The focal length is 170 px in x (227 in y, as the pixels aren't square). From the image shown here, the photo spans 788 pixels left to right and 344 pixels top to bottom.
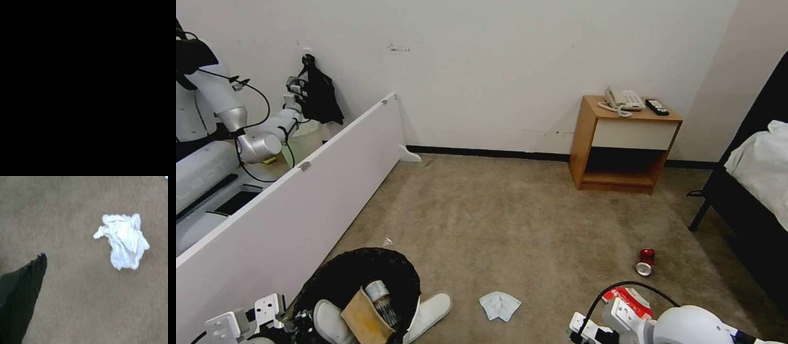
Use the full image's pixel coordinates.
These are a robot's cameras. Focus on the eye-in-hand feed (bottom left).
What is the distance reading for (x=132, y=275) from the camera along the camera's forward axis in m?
0.380

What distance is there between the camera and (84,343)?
0.377m

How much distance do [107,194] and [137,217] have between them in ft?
0.277

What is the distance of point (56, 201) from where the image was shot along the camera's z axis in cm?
41.8

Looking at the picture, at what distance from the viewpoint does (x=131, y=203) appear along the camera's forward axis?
1.303ft

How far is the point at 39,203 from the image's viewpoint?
1.383 ft

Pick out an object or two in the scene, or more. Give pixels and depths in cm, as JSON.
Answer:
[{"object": "crumpled white tissue", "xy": [123, 241], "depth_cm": 37.2}]

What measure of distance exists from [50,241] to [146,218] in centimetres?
22.5

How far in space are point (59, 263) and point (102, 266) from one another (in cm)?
9.6

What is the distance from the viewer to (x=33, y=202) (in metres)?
0.424

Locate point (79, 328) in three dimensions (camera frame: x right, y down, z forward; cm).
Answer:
(-0.8, 11.3, 38.2)

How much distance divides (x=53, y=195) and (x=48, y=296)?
17.6cm

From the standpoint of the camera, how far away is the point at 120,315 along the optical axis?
0.374m

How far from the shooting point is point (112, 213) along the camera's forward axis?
0.400m

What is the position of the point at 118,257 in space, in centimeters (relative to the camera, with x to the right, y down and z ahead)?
(7.7, -0.3, 37.6)
